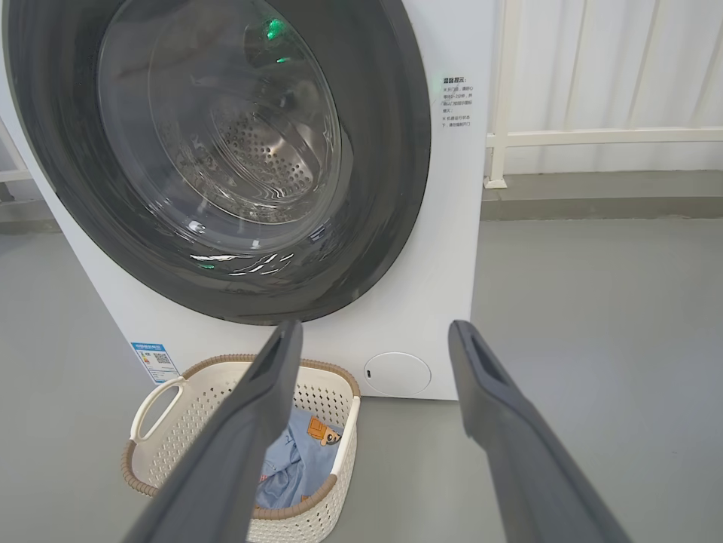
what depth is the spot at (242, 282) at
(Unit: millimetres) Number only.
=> 481
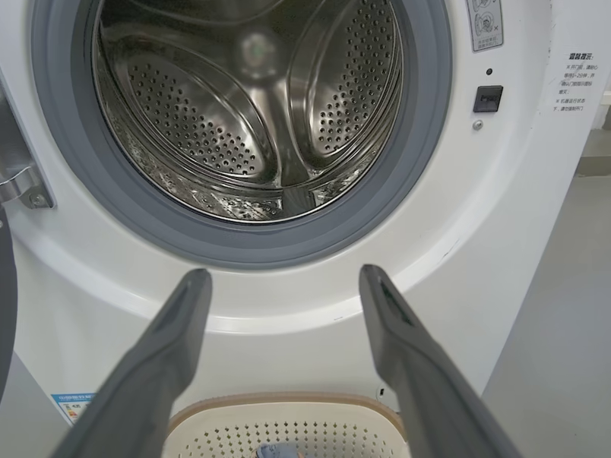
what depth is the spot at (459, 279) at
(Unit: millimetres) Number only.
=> 397
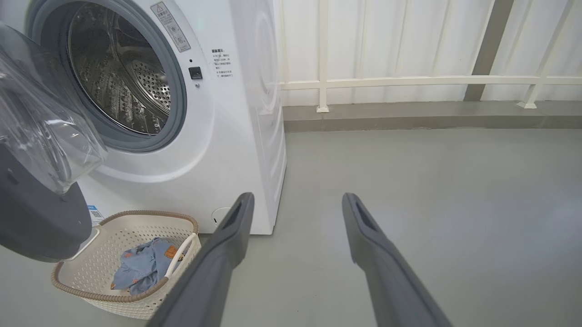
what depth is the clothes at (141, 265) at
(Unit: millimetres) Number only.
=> 466
